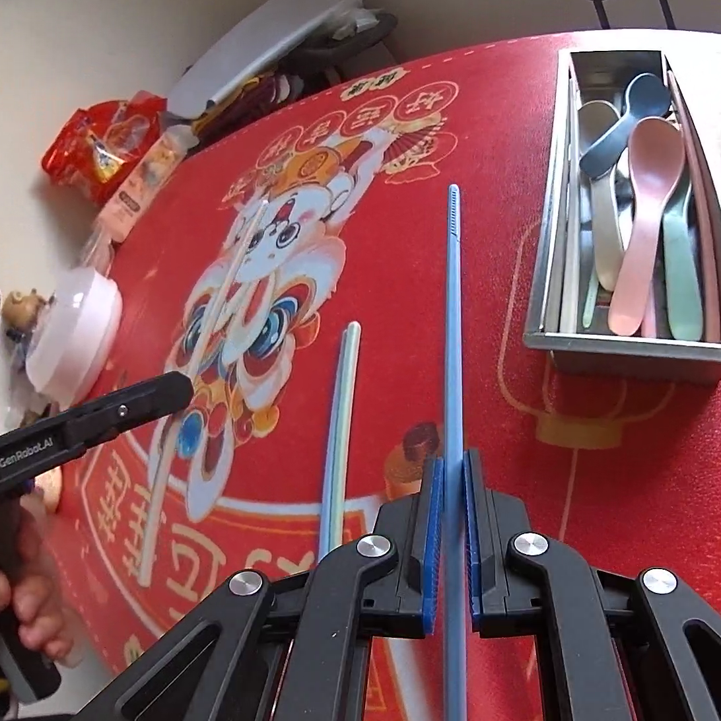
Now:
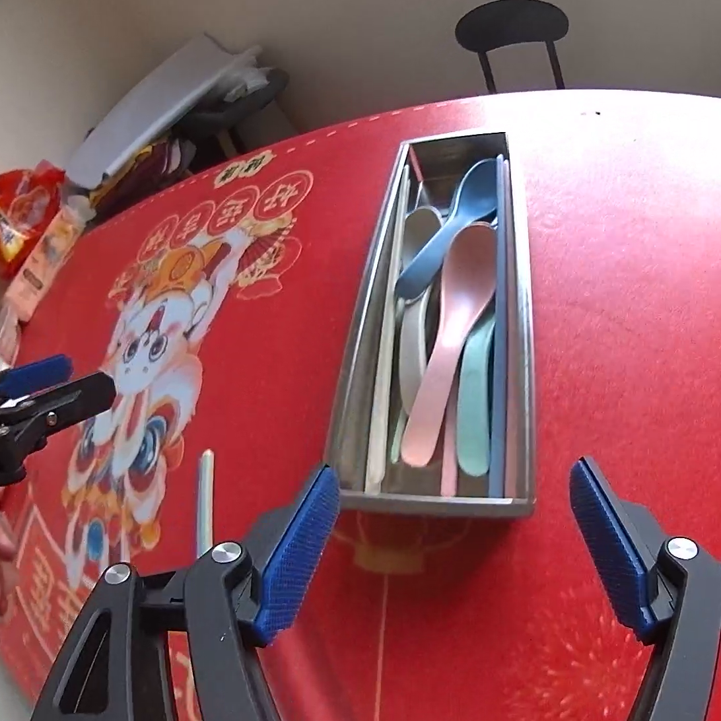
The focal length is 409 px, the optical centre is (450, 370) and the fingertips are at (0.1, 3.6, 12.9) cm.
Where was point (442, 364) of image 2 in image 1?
[645, 227]
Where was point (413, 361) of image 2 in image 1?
[610, 225]
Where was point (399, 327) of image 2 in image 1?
[585, 200]
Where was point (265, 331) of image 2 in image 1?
[423, 210]
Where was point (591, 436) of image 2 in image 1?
out of view
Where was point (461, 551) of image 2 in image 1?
[660, 422]
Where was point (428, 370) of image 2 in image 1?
[631, 231]
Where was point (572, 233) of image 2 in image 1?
out of view
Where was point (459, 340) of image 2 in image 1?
[658, 209]
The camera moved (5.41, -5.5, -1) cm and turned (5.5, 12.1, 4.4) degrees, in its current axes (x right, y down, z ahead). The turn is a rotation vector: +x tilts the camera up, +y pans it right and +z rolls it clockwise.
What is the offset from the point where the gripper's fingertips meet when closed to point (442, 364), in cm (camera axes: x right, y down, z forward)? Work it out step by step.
Same point in image 1: (645, 227)
Lens distortion: too large to triangulate
Estimated depth ≈ 21.2 cm
Right of the camera = (x − centre x) × depth / focal length = (442 − 450) × 21.2 / 409 = -0.4 cm
Down from the camera = (y − centre y) × depth / focal length = (364 − 370) × 21.2 / 409 = -0.3 cm
Offset = (right, down, depth) − fingertips = (-0.4, -0.3, 21.2) − (0.1, 3.6, 12.9) = (-0.5, -3.9, 8.3) cm
Between the fingers? no
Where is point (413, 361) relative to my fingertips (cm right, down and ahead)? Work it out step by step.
Same point in image 1: (610, 225)
Lens distortion: too large to triangulate
Estimated depth ≈ 22.0 cm
Right of the camera = (x − centre x) × depth / focal length = (413 − 450) × 22.0 / 409 = -2.0 cm
Down from the camera = (y − centre y) × depth / focal length = (361 − 370) × 22.0 / 409 = -0.5 cm
Offset = (right, down, depth) − fingertips = (-2.0, -0.5, 22.0) − (0.1, 3.6, 12.9) = (-2.1, -4.1, 9.1) cm
Between the fingers? no
